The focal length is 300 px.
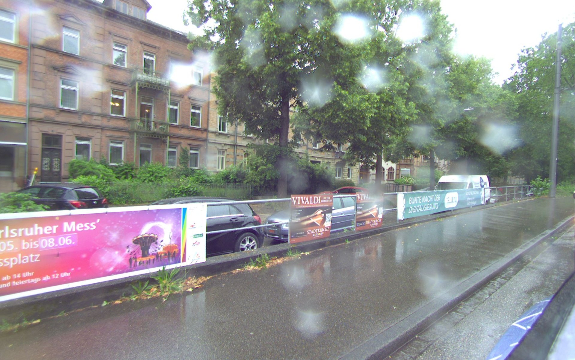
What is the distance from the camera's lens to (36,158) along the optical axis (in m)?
19.3

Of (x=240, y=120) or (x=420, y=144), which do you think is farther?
(x=420, y=144)

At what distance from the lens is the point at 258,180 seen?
73.9 feet

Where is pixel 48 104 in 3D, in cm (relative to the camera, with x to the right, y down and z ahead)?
(-1552, -456, 1964)

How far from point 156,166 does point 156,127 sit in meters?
3.36

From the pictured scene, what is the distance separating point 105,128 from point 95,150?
5.73 ft

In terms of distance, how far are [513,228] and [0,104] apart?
26.2 meters

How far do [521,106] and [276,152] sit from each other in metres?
31.7

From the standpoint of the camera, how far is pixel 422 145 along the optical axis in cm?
2112

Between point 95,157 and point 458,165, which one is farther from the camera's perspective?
point 458,165

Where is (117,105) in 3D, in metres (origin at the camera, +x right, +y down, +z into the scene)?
(-15.13, -6.27, 27.13)

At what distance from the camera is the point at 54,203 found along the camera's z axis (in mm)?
10026

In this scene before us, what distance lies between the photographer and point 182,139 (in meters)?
25.9

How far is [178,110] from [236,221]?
21682 millimetres

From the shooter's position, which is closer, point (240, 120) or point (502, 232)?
point (502, 232)

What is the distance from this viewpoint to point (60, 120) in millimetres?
20028

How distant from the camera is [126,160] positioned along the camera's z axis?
23.0 metres

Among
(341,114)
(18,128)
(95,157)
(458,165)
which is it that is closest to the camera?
(341,114)

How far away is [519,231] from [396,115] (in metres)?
7.41

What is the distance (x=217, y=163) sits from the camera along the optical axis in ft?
112

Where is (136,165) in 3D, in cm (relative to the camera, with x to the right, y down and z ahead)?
(-1095, -79, 2210)

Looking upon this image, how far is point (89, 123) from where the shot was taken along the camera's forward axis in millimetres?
21202

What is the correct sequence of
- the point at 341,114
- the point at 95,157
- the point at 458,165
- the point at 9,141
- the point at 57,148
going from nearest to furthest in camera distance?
the point at 341,114 → the point at 9,141 → the point at 57,148 → the point at 95,157 → the point at 458,165
